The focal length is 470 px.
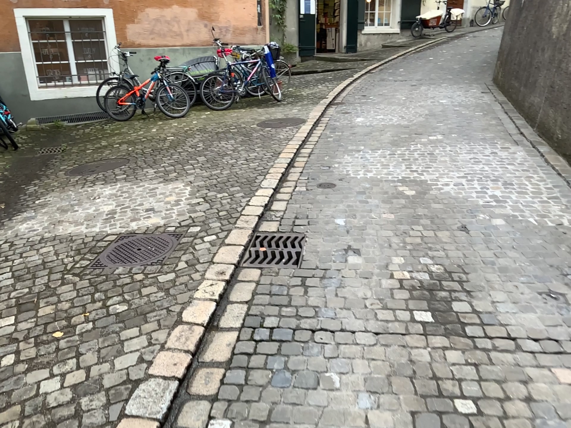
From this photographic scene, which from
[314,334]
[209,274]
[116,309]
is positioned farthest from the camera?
[209,274]

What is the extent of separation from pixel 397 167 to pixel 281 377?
310 centimetres

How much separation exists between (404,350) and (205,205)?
2225 millimetres

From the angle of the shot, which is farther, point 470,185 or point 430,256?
point 470,185

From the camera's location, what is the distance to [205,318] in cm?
241

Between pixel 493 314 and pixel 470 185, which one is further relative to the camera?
pixel 470 185

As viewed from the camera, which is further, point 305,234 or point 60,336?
point 305,234

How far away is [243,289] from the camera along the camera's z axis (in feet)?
8.91

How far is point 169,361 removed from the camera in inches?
82.6

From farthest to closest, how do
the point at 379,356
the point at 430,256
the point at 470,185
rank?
the point at 470,185 > the point at 430,256 > the point at 379,356

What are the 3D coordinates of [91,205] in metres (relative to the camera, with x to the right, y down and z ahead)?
(-1.70, -0.08, 4.26)

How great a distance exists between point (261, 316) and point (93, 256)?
1.41 m

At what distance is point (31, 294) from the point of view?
2785 millimetres

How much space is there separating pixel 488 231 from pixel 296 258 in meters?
1.37

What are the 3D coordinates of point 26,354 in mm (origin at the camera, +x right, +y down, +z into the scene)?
(-1200, 663, 2238)

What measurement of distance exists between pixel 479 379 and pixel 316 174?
2.84m

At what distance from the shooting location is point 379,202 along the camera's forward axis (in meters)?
3.87

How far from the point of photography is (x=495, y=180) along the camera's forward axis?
422 cm

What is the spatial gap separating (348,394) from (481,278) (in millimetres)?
1237

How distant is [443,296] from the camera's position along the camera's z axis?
8.44 ft

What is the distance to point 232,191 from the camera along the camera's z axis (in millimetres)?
4184

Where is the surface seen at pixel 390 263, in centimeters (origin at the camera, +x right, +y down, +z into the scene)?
(68, 30, 294)

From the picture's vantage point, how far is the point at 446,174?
4.44 meters
